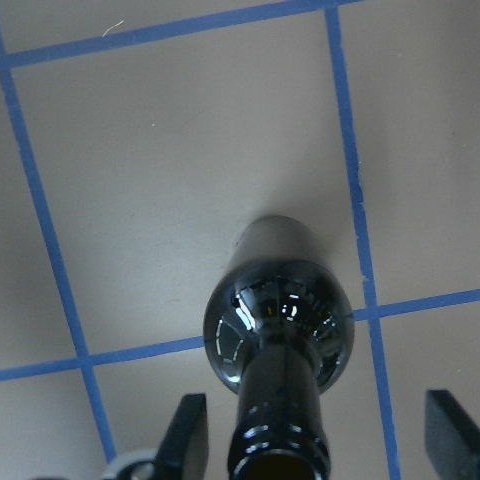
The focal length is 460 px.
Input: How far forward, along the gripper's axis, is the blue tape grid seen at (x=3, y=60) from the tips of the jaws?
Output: Approximately 7.5 in.
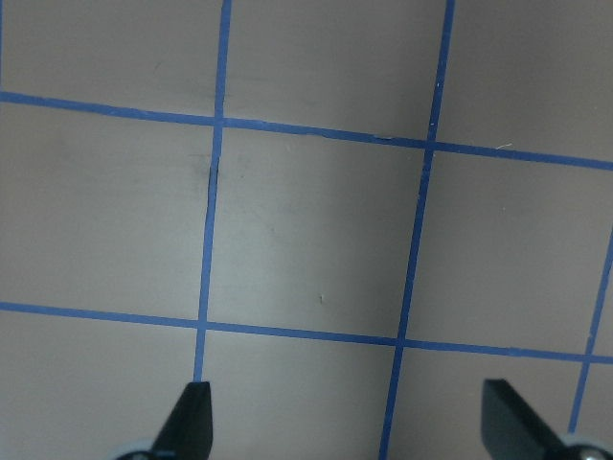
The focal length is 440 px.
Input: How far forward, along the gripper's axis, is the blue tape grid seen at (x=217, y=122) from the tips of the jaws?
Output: Approximately 13.8 in.
